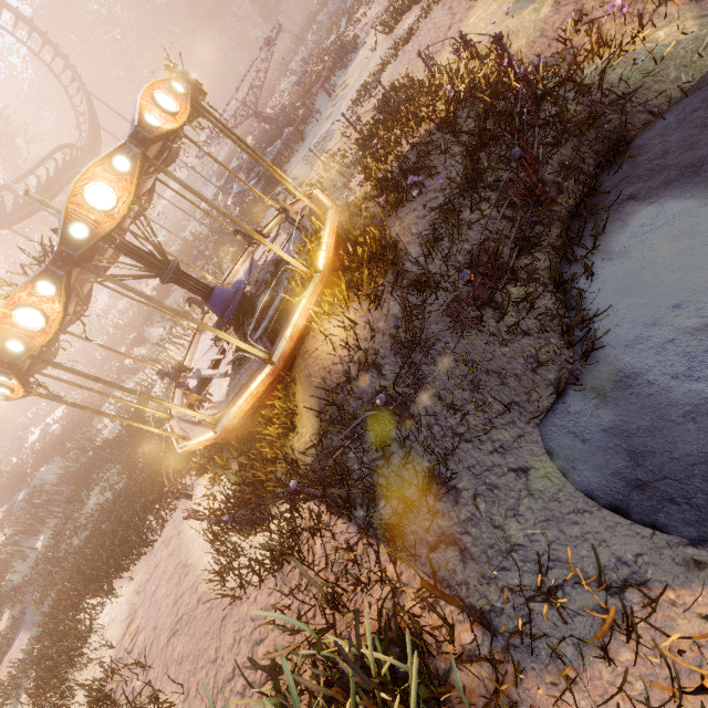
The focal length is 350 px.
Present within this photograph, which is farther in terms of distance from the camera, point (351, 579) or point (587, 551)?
point (351, 579)

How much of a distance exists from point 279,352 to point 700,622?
6.18 meters

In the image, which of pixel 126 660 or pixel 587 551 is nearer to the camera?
pixel 587 551

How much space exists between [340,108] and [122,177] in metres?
16.3

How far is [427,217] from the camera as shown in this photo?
7.02m

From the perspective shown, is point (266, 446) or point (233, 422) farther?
point (266, 446)

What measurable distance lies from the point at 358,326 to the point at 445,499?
3043mm

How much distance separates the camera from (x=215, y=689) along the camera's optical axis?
16.4 feet

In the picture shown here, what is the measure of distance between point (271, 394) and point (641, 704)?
664 centimetres

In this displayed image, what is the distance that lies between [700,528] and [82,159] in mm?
30242

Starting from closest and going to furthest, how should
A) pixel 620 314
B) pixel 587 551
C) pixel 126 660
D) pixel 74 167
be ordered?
pixel 587 551, pixel 620 314, pixel 126 660, pixel 74 167

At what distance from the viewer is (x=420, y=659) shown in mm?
3502

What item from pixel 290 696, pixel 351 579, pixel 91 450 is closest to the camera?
pixel 290 696

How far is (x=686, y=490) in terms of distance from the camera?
3.30 meters

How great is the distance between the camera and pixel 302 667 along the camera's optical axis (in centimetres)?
445

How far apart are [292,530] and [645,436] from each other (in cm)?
490

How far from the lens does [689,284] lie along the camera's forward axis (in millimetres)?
4000

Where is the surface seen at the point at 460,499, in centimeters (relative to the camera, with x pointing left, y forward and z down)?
(-134, 443, 182)

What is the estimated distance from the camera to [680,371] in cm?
372

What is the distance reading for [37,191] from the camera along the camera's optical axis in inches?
700

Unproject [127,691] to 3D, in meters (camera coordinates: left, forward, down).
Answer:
(3.94, 6.17, 5.89)

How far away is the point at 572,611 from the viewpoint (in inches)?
119

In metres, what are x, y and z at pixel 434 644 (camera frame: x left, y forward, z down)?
(-0.84, 3.72, 3.05)
